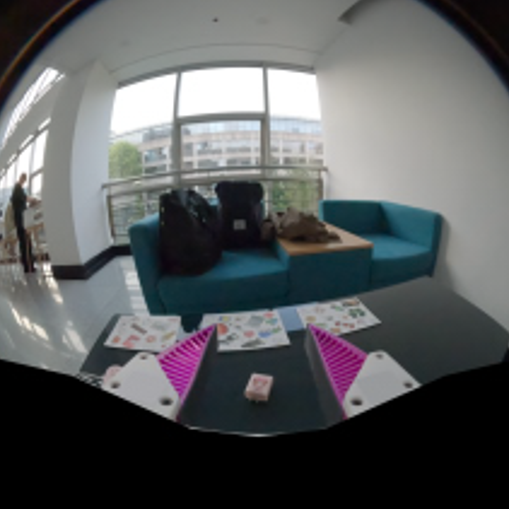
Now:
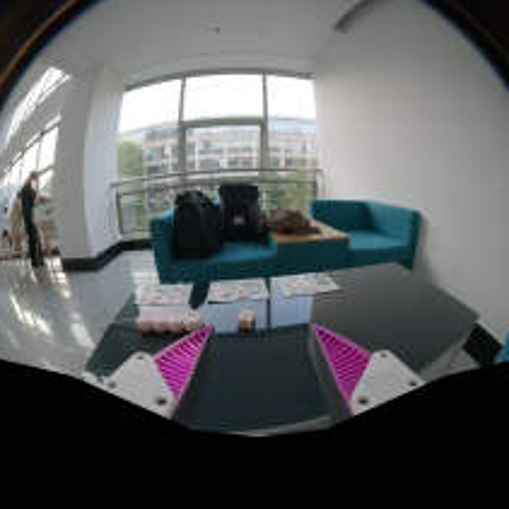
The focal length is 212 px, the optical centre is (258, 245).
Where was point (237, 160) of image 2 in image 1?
[236, 160]
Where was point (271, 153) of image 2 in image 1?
[270, 152]
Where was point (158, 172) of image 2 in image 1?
[153, 172]
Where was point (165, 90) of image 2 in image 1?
[159, 85]
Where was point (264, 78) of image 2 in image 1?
[264, 71]
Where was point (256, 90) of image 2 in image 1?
[257, 84]
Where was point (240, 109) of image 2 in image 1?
[239, 104]
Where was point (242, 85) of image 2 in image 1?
[241, 79]
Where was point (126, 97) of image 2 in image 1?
[119, 94]
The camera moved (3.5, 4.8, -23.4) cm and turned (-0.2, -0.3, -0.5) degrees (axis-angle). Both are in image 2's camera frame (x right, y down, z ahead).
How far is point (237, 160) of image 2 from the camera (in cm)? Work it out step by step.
In image 1: (236, 160)
Lens distortion: too large to triangulate
Estimated depth ≈ 294.5 cm
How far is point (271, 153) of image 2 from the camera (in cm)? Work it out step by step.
In image 1: (270, 152)
Lens distortion: too large to triangulate
Estimated depth ≈ 293.2 cm
